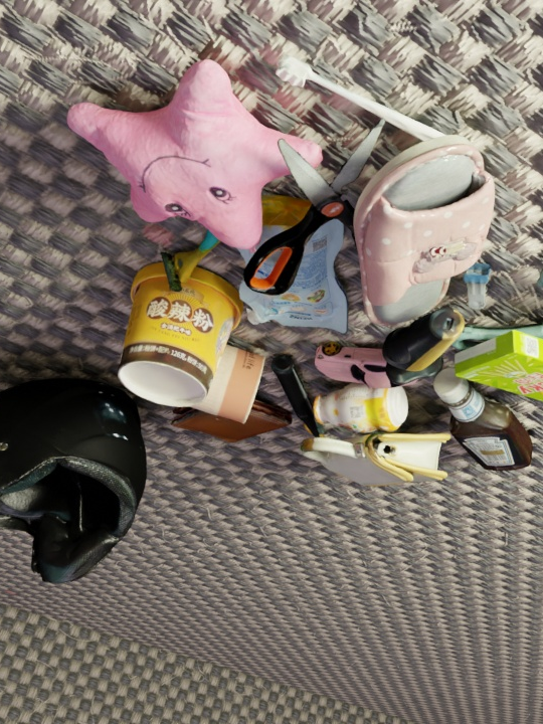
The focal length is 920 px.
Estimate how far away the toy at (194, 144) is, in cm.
74.2
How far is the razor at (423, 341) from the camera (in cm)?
90.6
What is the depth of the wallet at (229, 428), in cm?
119.1
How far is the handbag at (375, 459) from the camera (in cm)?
113.0
